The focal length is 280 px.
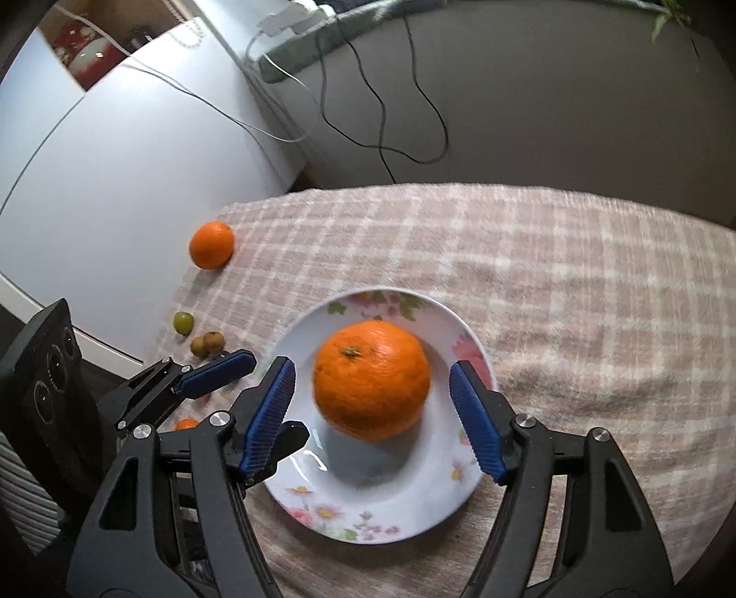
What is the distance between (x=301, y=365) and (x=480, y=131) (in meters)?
0.51

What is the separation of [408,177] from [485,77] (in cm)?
30.2

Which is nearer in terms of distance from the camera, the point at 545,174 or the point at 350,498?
the point at 350,498

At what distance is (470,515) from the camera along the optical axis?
0.13 m

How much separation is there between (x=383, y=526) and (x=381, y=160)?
2.081ft

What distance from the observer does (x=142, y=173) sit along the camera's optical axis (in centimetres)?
35.0

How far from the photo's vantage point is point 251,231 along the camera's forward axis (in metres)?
0.39

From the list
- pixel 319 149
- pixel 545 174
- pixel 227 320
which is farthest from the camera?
pixel 319 149

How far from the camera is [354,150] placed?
594 millimetres

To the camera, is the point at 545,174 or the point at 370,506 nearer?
the point at 370,506

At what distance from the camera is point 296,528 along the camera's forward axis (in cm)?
16.5

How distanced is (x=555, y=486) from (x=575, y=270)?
0.16 metres

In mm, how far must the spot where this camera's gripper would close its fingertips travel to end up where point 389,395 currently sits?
26

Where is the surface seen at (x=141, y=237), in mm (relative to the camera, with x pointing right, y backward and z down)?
(-405, -376, -93)

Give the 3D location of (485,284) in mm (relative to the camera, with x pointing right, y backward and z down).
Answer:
(92, -212, -4)

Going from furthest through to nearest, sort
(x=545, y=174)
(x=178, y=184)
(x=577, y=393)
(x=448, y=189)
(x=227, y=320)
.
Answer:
(x=545, y=174), (x=178, y=184), (x=227, y=320), (x=448, y=189), (x=577, y=393)

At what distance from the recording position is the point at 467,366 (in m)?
0.11

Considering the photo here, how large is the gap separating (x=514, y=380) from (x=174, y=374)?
227mm

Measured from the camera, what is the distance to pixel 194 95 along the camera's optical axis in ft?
1.28

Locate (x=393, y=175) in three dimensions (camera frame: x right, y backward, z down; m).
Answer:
(0.055, -0.622, -0.266)

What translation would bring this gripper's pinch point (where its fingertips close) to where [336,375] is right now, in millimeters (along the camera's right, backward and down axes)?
(-20, -26, 12)

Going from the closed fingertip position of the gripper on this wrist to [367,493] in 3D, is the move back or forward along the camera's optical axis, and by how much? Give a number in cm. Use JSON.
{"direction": "forward", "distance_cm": 2.5}

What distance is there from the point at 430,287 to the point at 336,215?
159 mm

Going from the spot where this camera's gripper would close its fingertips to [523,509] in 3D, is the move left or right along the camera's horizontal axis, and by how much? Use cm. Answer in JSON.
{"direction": "right", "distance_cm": 3.2}

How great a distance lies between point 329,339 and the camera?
7.06 inches

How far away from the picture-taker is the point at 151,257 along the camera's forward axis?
39.9 centimetres
